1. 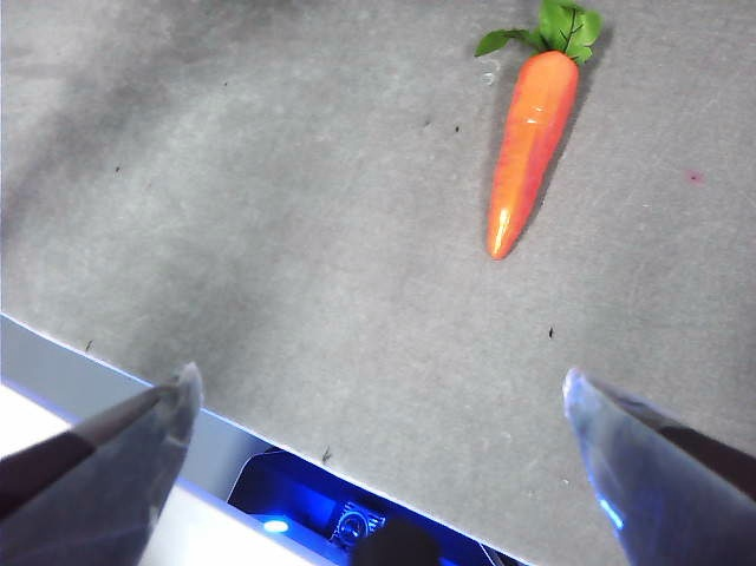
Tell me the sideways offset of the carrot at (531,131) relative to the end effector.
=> 9.3 cm to the right
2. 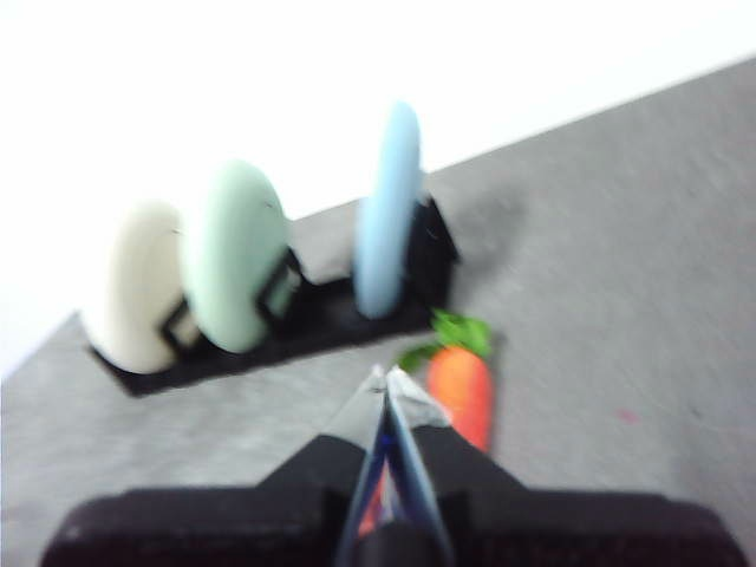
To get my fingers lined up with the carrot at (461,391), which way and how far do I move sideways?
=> 5.0 cm to the right
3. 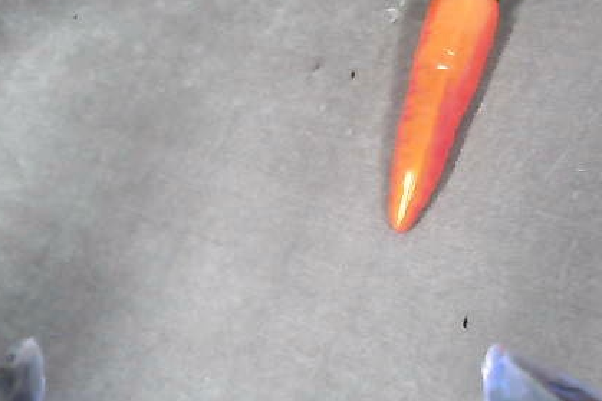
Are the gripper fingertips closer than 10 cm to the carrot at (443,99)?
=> no
